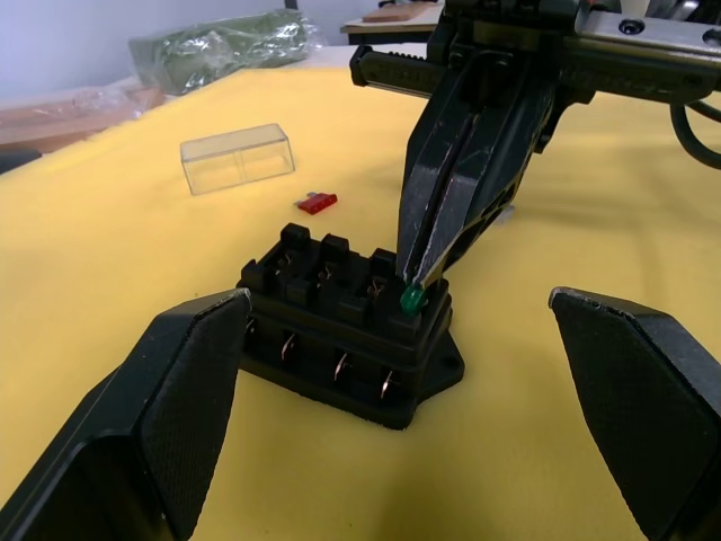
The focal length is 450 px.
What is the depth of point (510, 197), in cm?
13.1
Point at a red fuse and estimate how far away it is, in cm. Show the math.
Pixel: (317, 202)
Endpoints: (301, 209), (328, 194)
Span in the image = √((328 - 301)² + (209 - 194)²) = 31 px
Real span ≈ 1.8 cm
Distance from the camera = focal length × real span / span in the image = 450 × 1.8 / 31 = 26.1 cm
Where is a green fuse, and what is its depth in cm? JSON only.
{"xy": [414, 295], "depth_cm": 12.3}
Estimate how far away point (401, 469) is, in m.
0.113
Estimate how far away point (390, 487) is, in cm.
10.9
